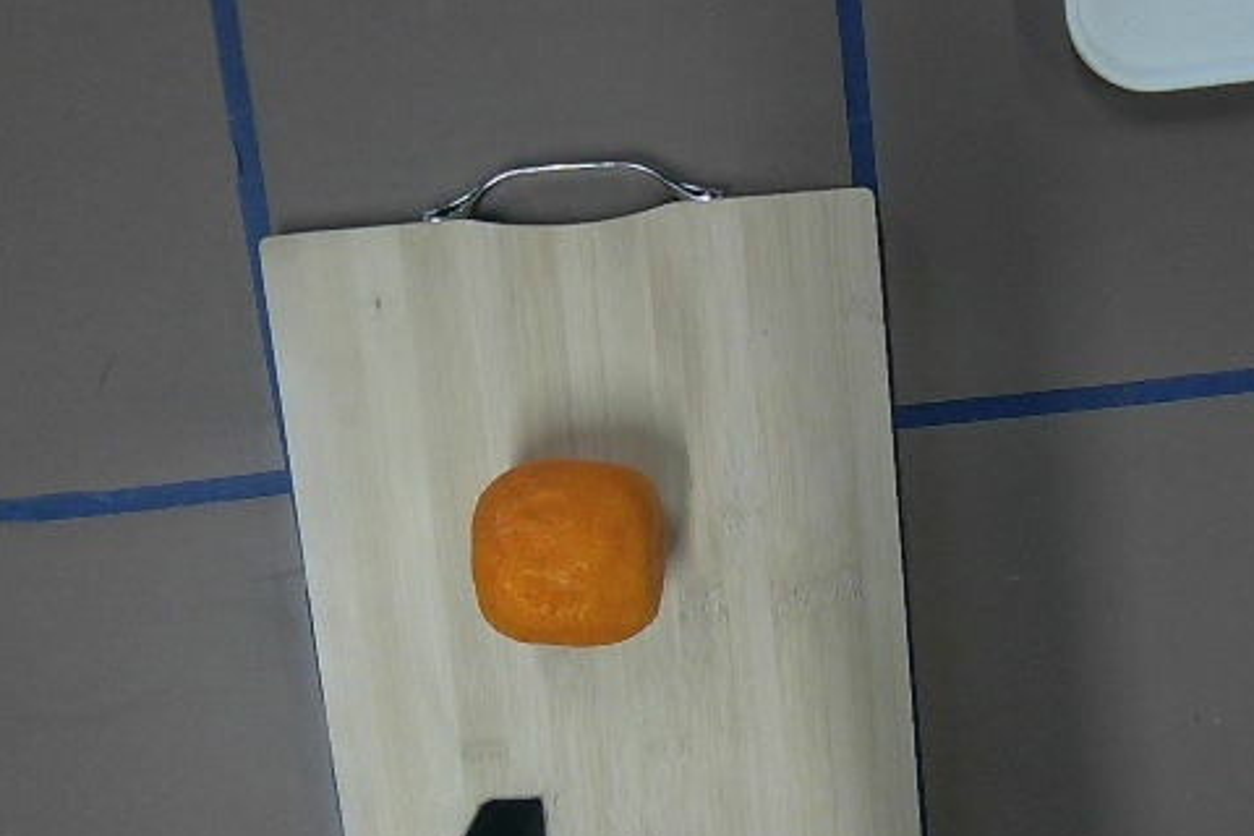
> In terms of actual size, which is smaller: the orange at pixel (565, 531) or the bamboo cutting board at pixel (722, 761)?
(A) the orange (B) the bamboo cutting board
(A) the orange
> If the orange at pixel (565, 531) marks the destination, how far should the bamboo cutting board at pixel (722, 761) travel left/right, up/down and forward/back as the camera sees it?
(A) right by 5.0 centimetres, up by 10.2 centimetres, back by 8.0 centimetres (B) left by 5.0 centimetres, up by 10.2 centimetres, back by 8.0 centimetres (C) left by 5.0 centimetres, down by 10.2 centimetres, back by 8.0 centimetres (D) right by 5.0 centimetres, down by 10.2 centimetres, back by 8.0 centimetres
(B) left by 5.0 centimetres, up by 10.2 centimetres, back by 8.0 centimetres
